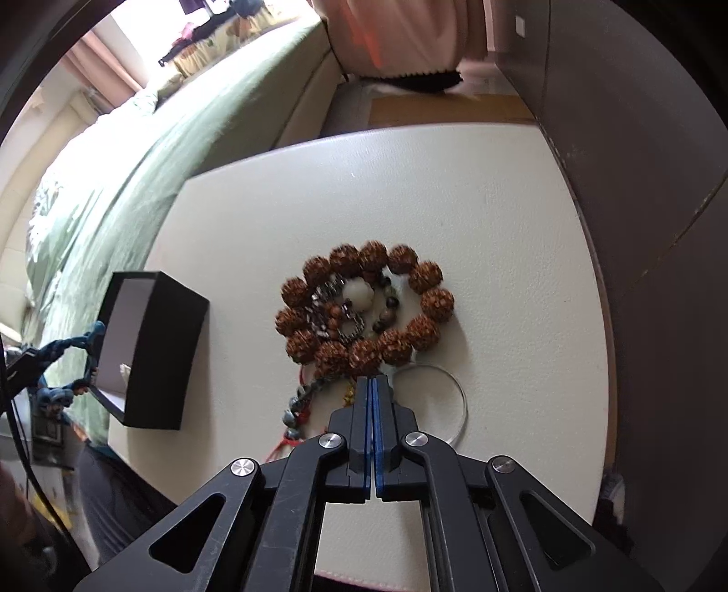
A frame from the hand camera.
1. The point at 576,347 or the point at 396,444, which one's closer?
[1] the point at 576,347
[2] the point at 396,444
2
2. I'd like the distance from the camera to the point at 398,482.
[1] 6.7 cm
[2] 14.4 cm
1
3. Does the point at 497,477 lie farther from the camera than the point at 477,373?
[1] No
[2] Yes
1
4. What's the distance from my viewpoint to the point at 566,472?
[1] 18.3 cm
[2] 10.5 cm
2
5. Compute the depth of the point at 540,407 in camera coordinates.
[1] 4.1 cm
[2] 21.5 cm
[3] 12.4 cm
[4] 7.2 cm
3
